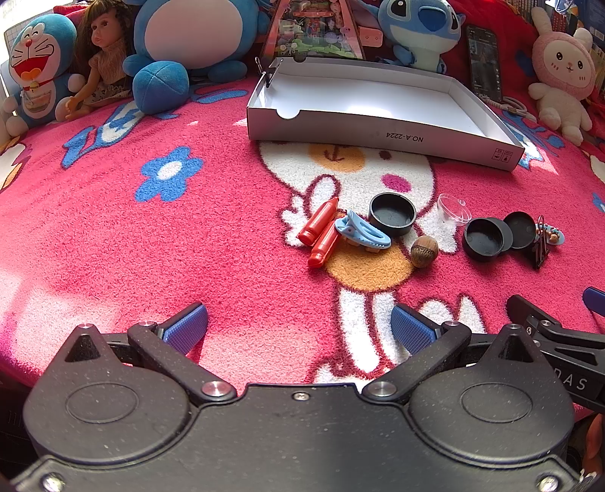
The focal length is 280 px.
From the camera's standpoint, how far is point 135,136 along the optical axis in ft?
0.911

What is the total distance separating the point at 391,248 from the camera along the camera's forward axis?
181 mm

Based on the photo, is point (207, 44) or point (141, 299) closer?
point (141, 299)

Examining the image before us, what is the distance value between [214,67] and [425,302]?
1.421 ft

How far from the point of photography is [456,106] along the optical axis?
35.5 cm

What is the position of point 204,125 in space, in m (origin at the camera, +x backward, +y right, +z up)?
(-0.279, -0.105, 0.124)

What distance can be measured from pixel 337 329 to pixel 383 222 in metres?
0.079

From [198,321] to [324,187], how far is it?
137 mm

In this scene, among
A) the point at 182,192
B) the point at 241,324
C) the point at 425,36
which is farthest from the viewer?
the point at 425,36

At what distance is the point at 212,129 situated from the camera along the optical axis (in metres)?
0.273

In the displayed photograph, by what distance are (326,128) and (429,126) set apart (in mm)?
97

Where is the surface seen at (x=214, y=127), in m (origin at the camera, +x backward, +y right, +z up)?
(-0.276, -0.092, 0.118)

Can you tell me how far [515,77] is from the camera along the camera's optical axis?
405 millimetres

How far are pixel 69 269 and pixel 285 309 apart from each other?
6.66 inches

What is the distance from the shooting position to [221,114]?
0.297 metres

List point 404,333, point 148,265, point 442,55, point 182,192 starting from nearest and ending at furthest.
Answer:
point 404,333
point 148,265
point 182,192
point 442,55

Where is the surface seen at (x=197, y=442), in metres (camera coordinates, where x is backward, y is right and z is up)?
(-0.041, -0.020, -0.039)

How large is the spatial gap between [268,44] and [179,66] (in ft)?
0.506

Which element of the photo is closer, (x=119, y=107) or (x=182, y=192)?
(x=182, y=192)

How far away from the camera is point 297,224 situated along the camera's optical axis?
19.1 cm

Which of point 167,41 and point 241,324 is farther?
point 167,41

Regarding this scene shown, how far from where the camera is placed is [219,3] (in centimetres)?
28.6

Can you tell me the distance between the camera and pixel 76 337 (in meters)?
0.070
